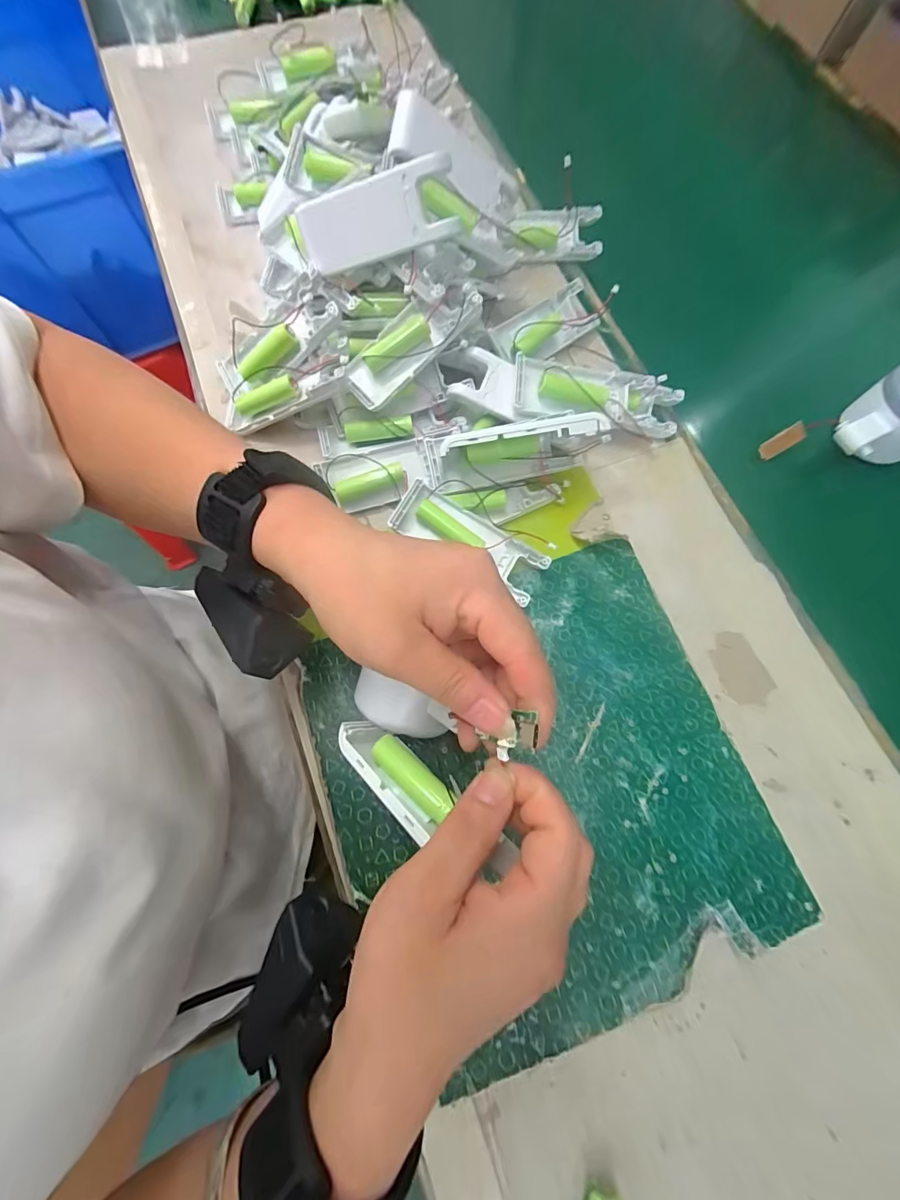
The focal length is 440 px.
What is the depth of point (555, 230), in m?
0.37
